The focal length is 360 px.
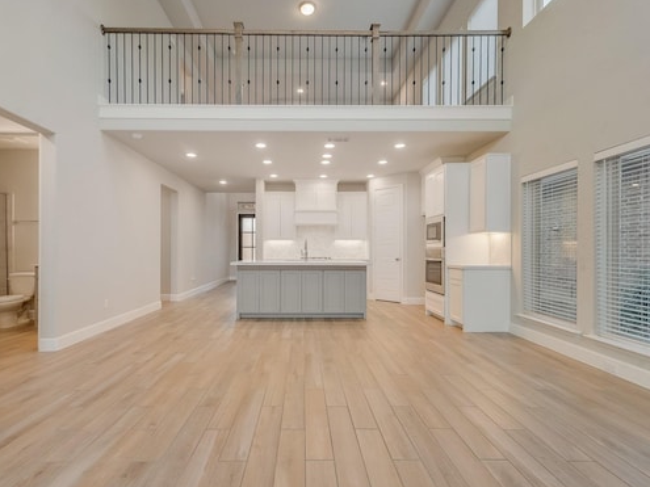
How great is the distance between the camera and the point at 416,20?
7.12 m

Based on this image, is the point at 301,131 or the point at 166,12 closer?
the point at 301,131

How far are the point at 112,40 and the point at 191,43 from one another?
2.81 meters

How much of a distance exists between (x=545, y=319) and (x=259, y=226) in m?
5.78

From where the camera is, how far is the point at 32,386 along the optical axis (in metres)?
2.64

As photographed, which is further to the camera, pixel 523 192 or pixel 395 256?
pixel 395 256

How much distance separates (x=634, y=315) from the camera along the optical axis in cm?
316

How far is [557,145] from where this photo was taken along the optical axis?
4050 mm

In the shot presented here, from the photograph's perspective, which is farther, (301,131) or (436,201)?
(436,201)

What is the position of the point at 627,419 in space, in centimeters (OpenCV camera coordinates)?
(189, 111, 236)

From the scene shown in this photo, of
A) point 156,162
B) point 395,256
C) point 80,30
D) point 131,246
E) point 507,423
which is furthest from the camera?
point 395,256

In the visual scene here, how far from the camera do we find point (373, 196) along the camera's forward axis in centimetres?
811

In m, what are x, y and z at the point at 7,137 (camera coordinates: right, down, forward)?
(-4.18, -1.39, 4.53)

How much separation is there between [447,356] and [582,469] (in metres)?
1.95

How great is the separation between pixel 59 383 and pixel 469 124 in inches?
208

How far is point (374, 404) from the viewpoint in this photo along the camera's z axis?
2472 mm

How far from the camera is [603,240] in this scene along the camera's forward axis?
3479 mm

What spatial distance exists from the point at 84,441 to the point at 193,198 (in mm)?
7270

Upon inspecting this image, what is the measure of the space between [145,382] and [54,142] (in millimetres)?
2811

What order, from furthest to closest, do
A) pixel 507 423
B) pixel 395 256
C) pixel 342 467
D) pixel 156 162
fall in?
pixel 395 256 → pixel 156 162 → pixel 507 423 → pixel 342 467

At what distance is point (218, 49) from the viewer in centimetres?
807

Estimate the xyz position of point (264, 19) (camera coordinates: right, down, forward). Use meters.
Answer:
(-1.19, -4.32, 7.05)

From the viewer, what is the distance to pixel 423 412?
2.38m
